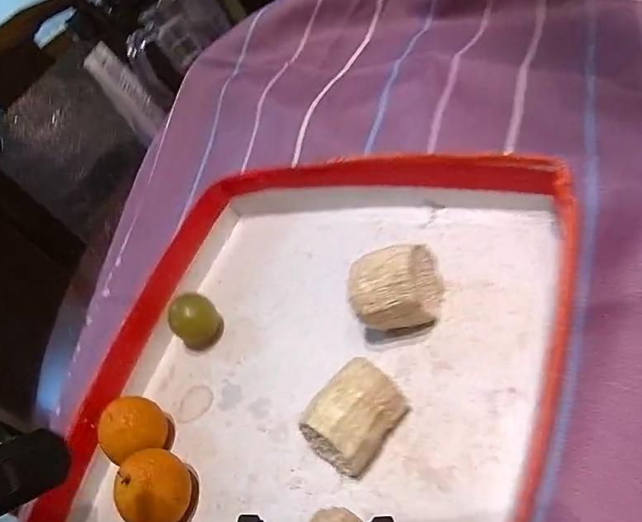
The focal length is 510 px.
Query: whether pixel (418, 263) is farther from the viewer than pixel (25, 56)
Result: No
Query: Taking pixel (241, 464) as the closer one, how much farther is pixel (570, 17)? Answer in a sentence.
Result: My estimate is 0.150 m.
Query: Which one is more distant from the lens: pixel (509, 431) or pixel (480, 219)? Answer in a sentence.
Result: Pixel (480, 219) is deeper.
Query: Pixel (241, 464) and pixel (274, 291): distance? Tell me briefly.
Result: Approximately 0.093 m.
Query: So how far away from us is pixel (274, 291) in this picture? Tell me briefly.
Result: 0.257 m, roughly.
